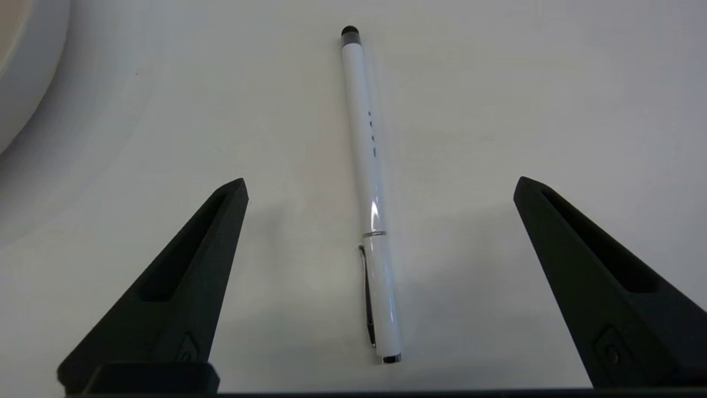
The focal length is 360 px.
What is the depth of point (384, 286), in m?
0.140
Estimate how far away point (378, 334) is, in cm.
13.7
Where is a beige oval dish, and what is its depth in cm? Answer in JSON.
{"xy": [33, 18], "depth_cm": 13.7}
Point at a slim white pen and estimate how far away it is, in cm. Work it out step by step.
Location: (374, 235)
Edges: (350, 26), (389, 362)
Span in pixels = sqrt((389 - 350)^2 + (362 - 26)^2) = 338 px
True span: about 14.4 cm
Depth = focal length * true span / span in pixels = 360 * 14.4 / 338 = 15.3 cm
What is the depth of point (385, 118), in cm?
15.7
